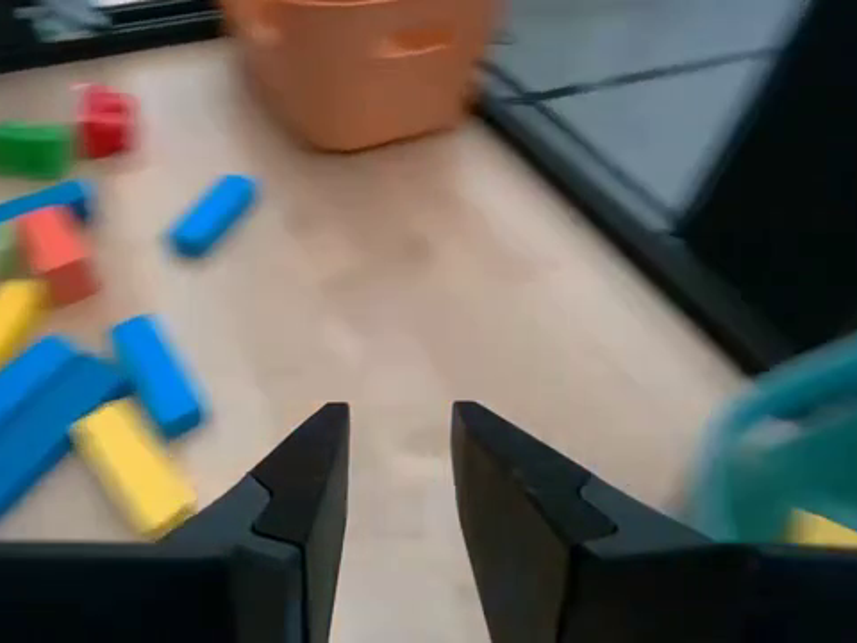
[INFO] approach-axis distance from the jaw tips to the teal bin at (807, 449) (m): 0.100
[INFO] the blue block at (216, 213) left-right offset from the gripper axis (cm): left 9.7
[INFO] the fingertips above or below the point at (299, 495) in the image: above
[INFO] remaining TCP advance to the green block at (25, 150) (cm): 34.3
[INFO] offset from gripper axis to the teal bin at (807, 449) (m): right 0.172 and down 0.070
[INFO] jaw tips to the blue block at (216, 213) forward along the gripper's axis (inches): 11.5
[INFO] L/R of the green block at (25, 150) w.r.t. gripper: left
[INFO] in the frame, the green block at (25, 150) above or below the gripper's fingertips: above
